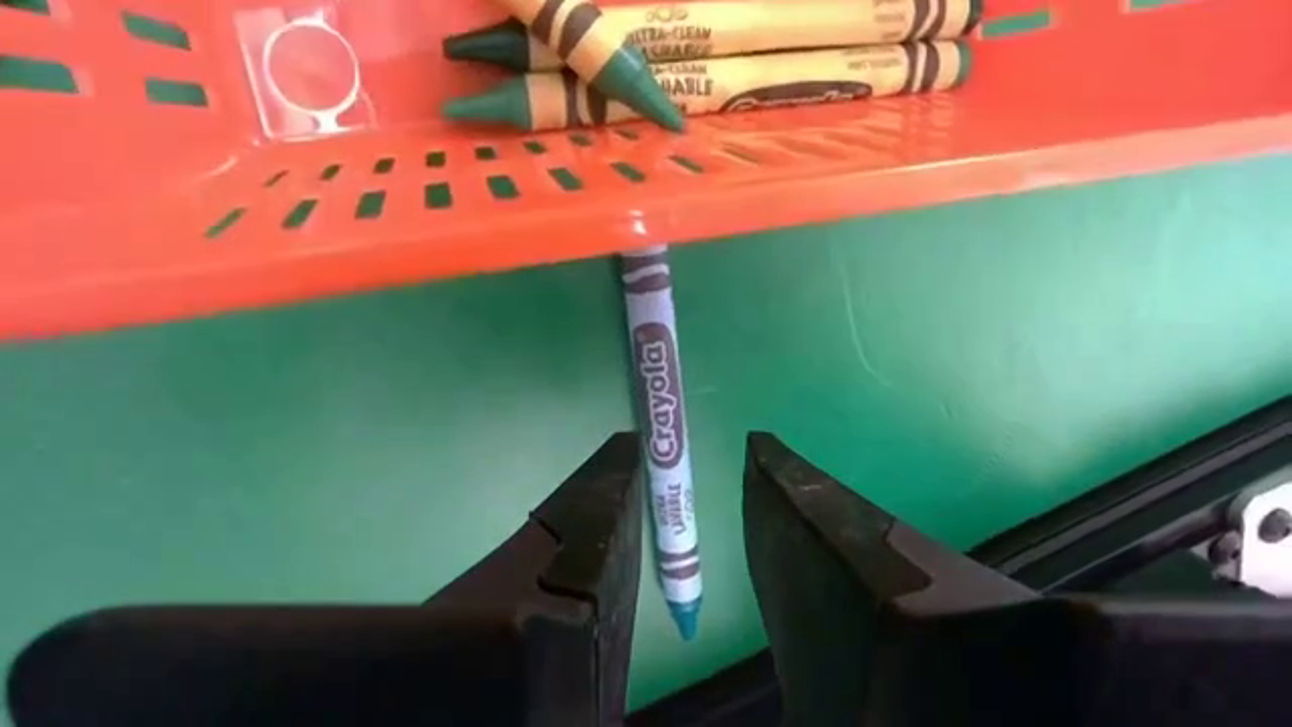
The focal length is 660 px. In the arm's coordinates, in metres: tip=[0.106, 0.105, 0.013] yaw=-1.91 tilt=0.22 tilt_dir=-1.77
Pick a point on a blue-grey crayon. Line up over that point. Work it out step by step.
Blue-grey crayon: at (661, 437)
Where the gripper would land: (672, 419)
Gap right in the picture ~ -0.003 m
Gap up in the picture ~ -0.004 m
Picture right, in the arm's axes = (cos(yaw), sin(yaw)) = (cos(-1.91), sin(-1.91)) = (-0.333, -0.943)
Picture up, in the arm's axes = (-sin(yaw), cos(yaw)) = (0.943, -0.333)
Move = gap right * picture right + gap up * picture up = -0.003 * (-0.333, -0.943) + (-0.004) * (0.943, -0.333) = (-0.003, 0.004) m
Goal = tip + move = (0.106, 0.105) + (-0.003, 0.004) = (0.103, 0.109) m
Distance to move = sqrt((-0.003)**2 + 0.004**2) = 0.005 m
Lined up already (within 0.02 m)? 0.005 < 0.02, so yes
